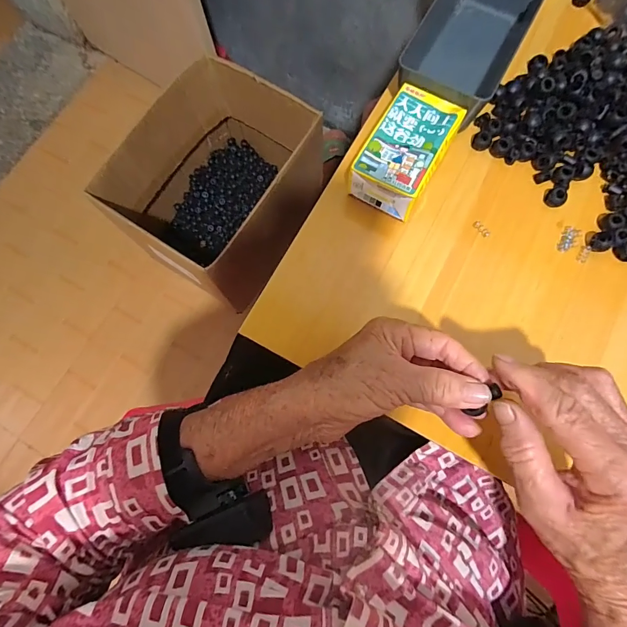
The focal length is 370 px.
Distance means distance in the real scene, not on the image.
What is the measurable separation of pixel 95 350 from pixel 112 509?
72.7 cm

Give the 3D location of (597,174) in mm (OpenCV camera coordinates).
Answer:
(274, -134, 354)

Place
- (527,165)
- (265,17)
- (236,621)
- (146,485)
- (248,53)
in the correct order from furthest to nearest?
1. (248,53)
2. (265,17)
3. (527,165)
4. (146,485)
5. (236,621)

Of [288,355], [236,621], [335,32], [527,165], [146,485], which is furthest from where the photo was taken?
[335,32]

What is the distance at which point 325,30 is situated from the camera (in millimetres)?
710

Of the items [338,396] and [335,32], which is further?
[335,32]

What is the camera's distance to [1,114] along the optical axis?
3.516 feet

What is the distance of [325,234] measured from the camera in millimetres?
343

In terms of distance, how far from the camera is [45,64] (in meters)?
1.109

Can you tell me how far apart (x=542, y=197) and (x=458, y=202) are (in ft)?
0.265

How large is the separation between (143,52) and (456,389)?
1.175m

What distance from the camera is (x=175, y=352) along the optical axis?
0.834m

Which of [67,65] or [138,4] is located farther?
[67,65]

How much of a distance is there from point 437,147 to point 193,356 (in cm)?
70.3

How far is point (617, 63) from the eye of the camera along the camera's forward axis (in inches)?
13.85

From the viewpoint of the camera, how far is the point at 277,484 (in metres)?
0.286

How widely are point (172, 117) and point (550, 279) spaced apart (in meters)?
0.721

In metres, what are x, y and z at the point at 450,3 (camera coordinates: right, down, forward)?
(0.152, -0.345, 0.408)

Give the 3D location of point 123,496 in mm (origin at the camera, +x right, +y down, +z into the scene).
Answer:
(-117, 112, 225)

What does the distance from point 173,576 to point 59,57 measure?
4.742ft

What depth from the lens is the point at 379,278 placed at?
0.336 meters

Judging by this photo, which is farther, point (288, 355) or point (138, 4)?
point (138, 4)

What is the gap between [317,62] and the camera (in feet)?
2.600
